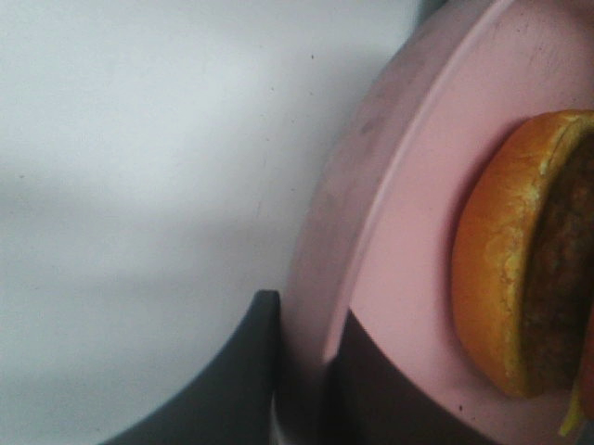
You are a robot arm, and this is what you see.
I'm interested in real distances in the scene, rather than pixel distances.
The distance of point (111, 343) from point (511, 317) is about 0.13 m.
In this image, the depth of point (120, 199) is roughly 0.16 m.
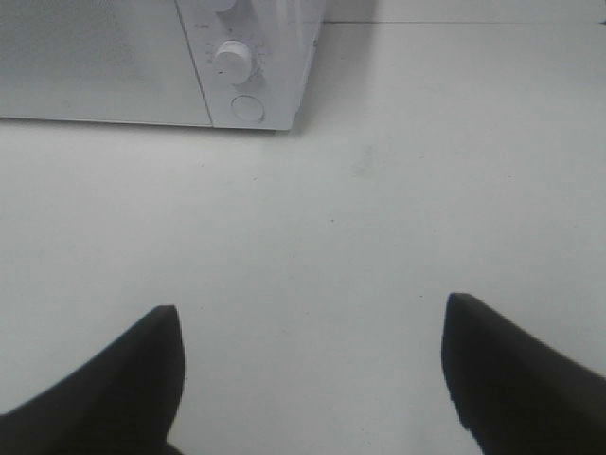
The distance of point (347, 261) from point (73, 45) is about 0.35 m.
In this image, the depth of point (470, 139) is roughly 0.52 m.
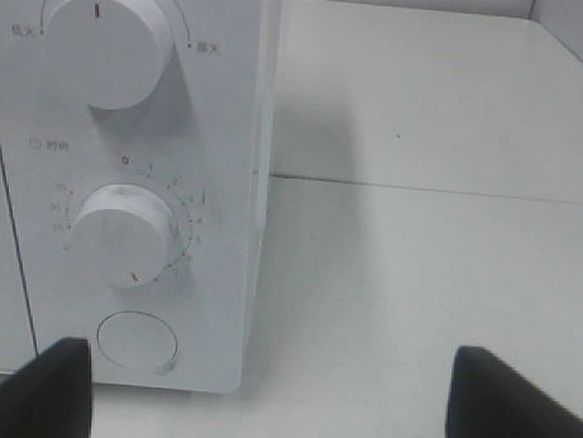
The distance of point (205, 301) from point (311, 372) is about 0.09 m.
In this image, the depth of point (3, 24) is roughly 0.21 m.
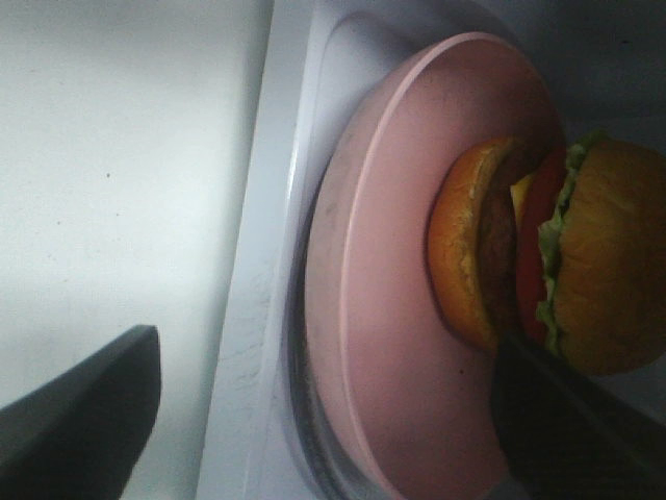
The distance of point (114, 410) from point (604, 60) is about 0.31 m.
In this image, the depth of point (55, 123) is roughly 0.18 m.
